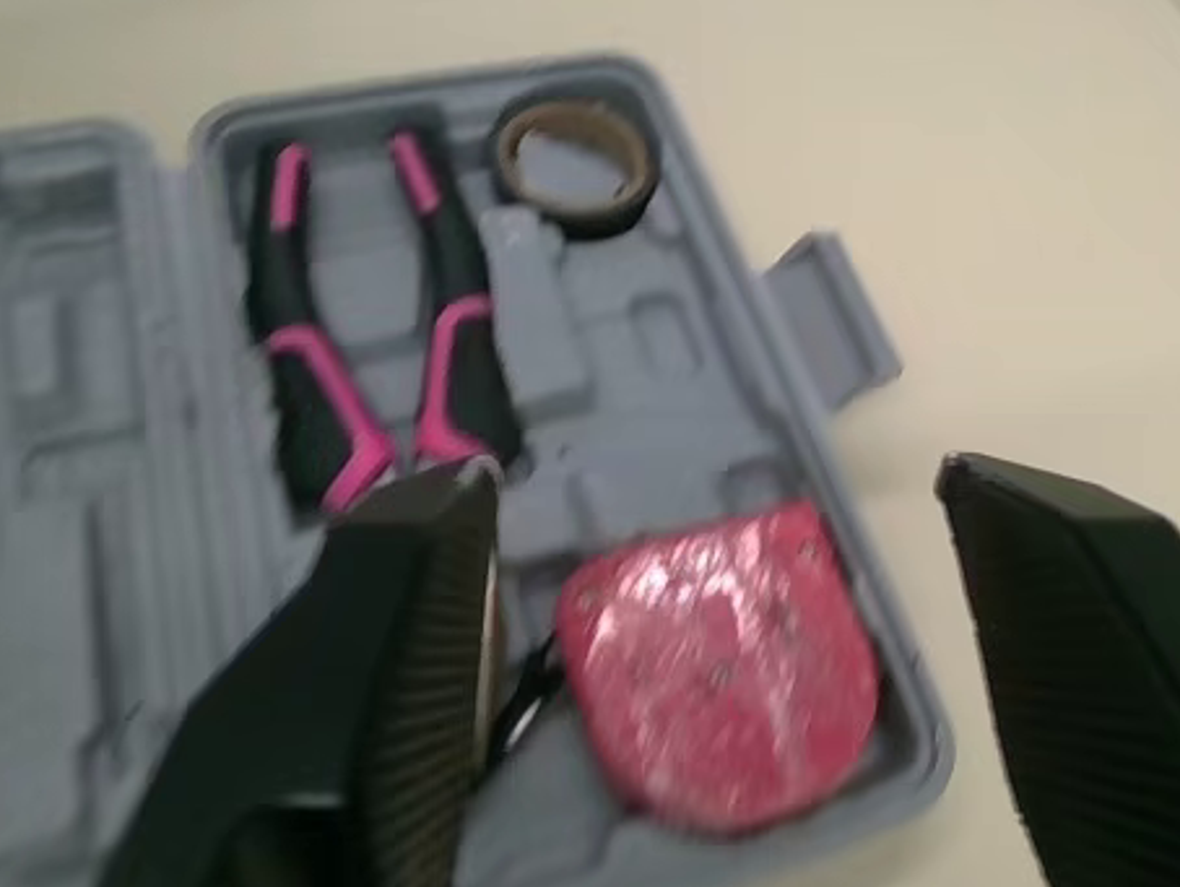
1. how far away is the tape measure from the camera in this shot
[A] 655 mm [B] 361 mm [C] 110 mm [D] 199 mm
D
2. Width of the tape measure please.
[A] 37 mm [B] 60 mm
B
